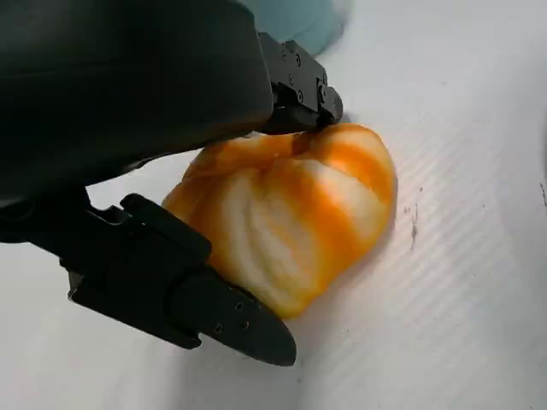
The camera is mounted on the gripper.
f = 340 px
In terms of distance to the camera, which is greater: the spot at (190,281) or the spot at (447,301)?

spot at (447,301)

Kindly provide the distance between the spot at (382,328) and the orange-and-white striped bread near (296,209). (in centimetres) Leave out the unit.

5

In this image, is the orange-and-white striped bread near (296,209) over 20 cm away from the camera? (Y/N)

N

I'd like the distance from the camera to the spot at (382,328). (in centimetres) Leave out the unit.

12

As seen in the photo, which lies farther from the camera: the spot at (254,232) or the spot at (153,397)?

spot at (153,397)

